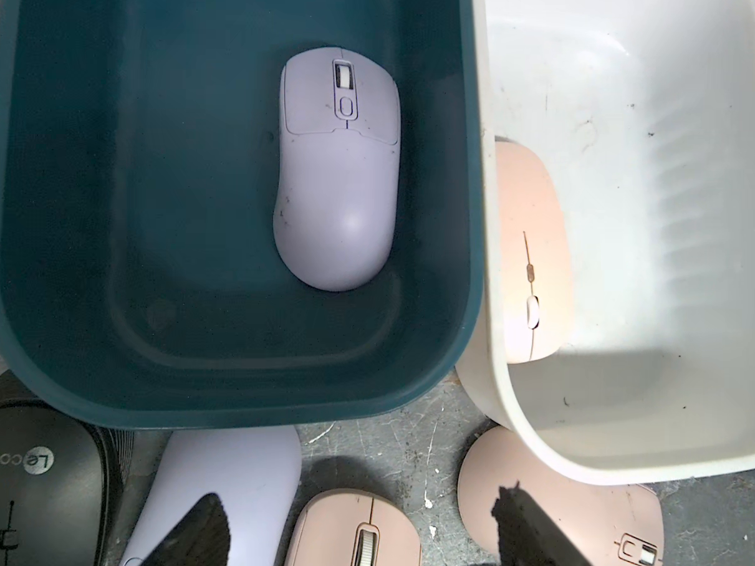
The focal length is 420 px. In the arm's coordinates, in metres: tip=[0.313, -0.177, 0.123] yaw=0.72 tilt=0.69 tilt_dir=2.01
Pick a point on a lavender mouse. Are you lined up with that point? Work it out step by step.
Lavender mouse: pixel (335, 167)
Spot straight below the gripper: (312, 444)
Offset right in the image ≈ 0.003 m
Offset up in the image ≈ 0.112 m
Image right, in the arm's axes = (cos(yaw), sin(yaw)) = (cos(0.72), sin(0.72)) = (0.752, 0.659)
Image up, in the arm's axes = (-sin(yaw), cos(yaw)) = (-0.659, 0.752)
Move = offset right · image right + offset up · image up = 0.003 · (0.752, 0.659) + 0.112 · (-0.659, 0.752) = (-0.072, 0.086) m
New position = tip + move = (0.313, -0.177) + (-0.072, 0.086) = (0.241, -0.091) m
Length of the move = √((-0.072)² + 0.086²) = 0.112 m
Lined up (within 0.02 m)? 0.112 ≥ 0.02, so no
